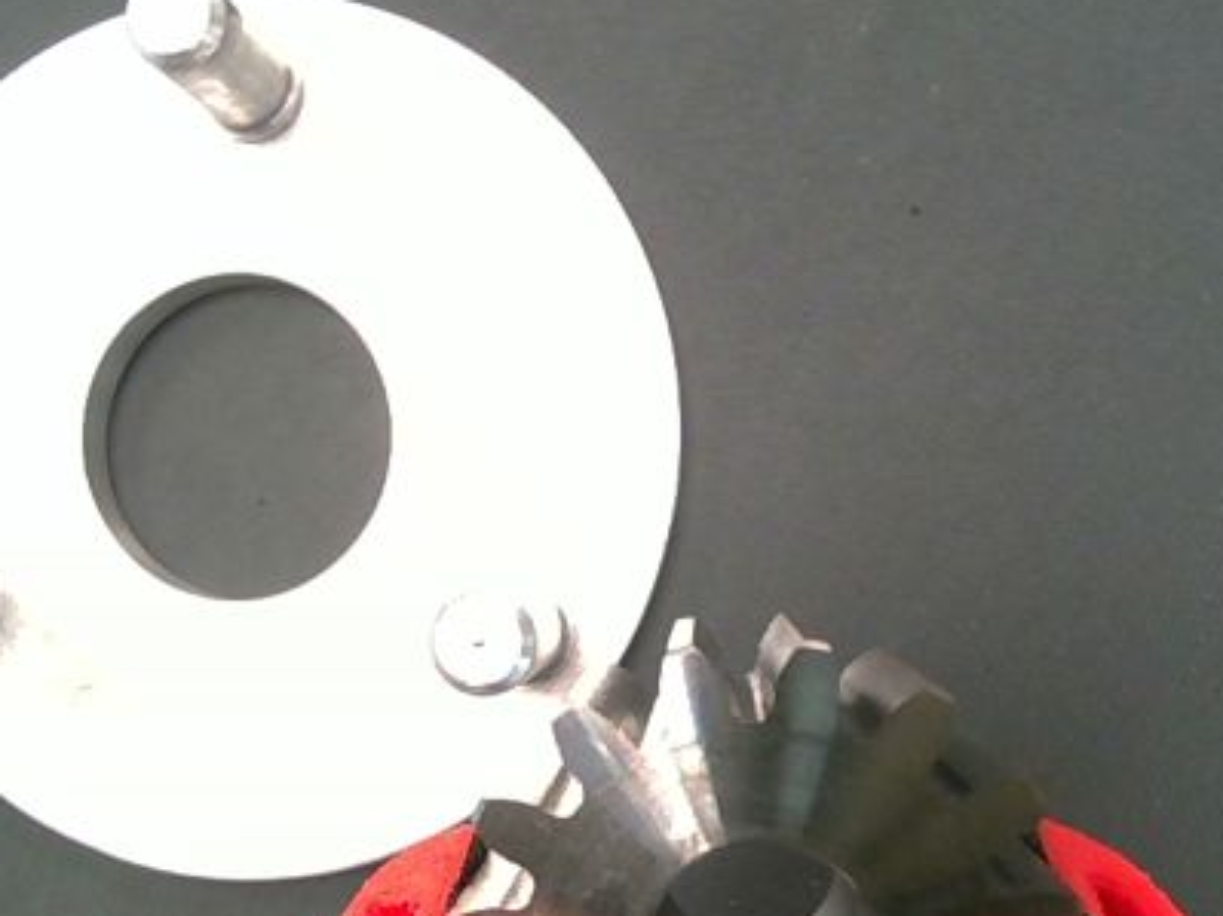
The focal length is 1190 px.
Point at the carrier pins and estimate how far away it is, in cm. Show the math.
Position in the image: (485, 641)
Endpoints: (499, 589), (499, 693)
Span in the image = 693 - 589 = 104 px
Real span: about 1.3 cm
Depth = focal length * real span / span in the image = 1190 * 1.3 / 104 = 14.9 cm
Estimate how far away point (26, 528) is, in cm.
18.1
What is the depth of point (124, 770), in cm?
18.0
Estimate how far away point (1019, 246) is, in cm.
17.5
